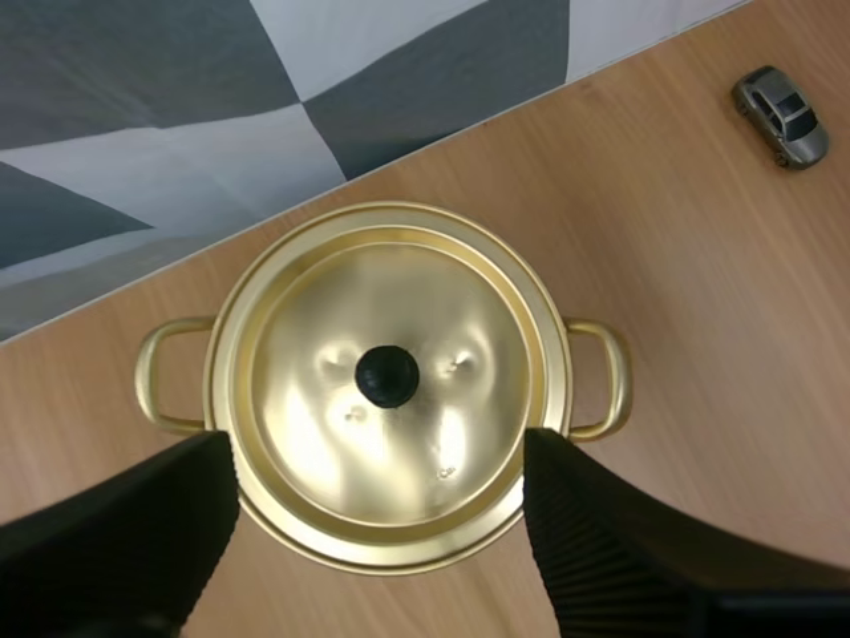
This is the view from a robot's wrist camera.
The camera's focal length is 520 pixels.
[request] If a text caption were centered exactly between the car and the black knob, on which side of the caption would the black knob be: left or right?
[reply] left
[request] If a laser pointer's dot moved from the car to the black knob on a screen displaying this picture, would it travel left or right?
[reply] left
